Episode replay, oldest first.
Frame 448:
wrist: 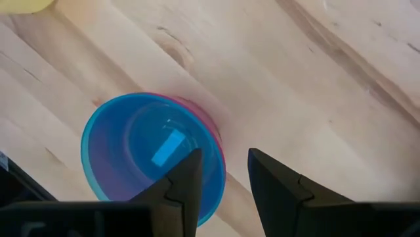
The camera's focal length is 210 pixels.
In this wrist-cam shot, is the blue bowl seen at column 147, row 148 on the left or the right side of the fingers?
left
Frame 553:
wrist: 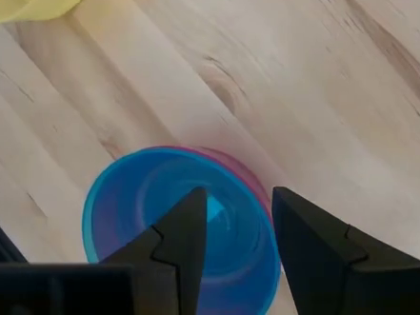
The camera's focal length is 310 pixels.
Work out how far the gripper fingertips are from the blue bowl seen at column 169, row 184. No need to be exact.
11 cm
